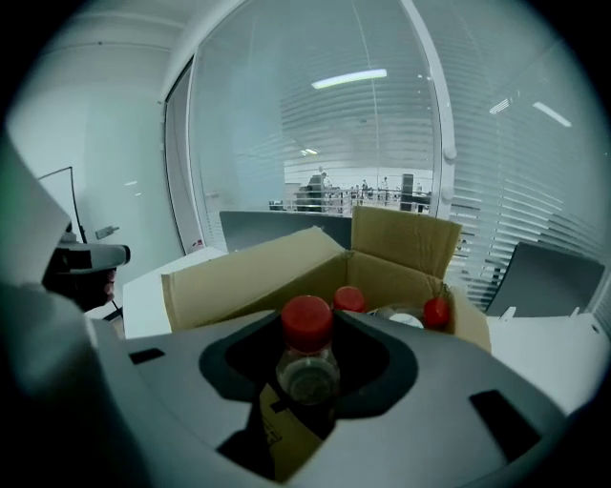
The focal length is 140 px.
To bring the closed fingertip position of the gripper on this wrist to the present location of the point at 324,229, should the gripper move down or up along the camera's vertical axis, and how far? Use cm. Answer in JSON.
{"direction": "up", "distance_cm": 8.7}

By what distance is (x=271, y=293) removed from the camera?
6.95 inches

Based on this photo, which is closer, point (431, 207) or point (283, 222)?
point (431, 207)

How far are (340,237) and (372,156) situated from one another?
246mm

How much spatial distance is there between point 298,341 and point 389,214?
0.688ft

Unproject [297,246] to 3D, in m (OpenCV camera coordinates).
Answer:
(-0.018, 0.010, 0.262)

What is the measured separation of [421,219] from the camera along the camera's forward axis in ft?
0.56

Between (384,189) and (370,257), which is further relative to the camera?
(384,189)

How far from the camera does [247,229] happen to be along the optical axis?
0.59 meters

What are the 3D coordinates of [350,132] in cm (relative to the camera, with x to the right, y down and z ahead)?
(12.3, -31.0, 34.3)

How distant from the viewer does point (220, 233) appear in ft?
2.74

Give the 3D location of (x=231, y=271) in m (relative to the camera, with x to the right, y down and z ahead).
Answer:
(-0.105, 0.042, 0.183)

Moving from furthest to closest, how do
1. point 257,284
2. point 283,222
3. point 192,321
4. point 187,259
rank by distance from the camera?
1. point 187,259
2. point 283,222
3. point 257,284
4. point 192,321

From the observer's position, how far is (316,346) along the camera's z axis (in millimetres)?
83

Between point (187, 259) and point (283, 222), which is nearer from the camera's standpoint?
point (283, 222)

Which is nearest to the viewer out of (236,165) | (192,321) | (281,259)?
(192,321)

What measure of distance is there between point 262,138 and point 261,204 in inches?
10.92

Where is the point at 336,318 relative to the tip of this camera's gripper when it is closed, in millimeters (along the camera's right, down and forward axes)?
(27, 1, -15)

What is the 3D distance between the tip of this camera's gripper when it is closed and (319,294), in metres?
0.15

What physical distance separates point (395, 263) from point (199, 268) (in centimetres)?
30.4

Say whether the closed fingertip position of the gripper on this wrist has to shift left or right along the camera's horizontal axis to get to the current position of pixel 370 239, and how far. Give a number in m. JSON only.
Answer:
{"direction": "right", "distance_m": 0.119}

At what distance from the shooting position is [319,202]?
47.7cm

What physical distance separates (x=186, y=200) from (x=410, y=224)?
237.0 cm

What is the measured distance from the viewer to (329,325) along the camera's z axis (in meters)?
0.09

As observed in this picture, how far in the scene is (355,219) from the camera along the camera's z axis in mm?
250

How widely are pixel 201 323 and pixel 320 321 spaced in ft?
0.42

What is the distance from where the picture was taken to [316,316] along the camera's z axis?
9.3 centimetres
